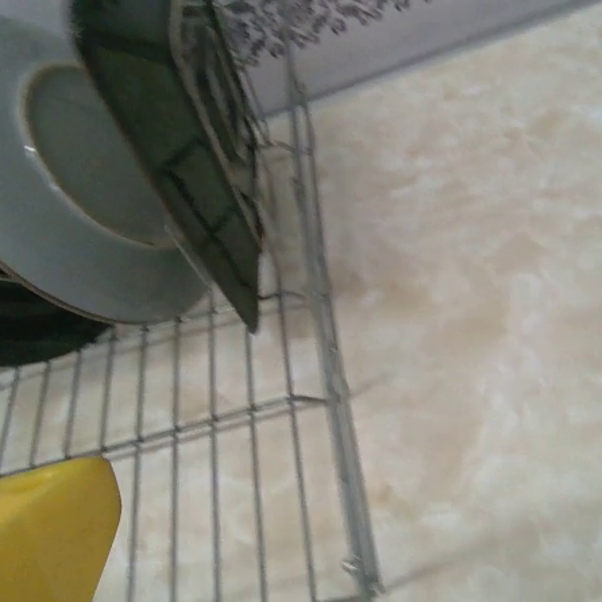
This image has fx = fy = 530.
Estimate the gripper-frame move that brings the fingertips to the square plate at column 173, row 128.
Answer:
8.7 cm to the left, 3.4 cm up, 16.5 cm forward
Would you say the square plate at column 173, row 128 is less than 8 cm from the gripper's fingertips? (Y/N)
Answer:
N
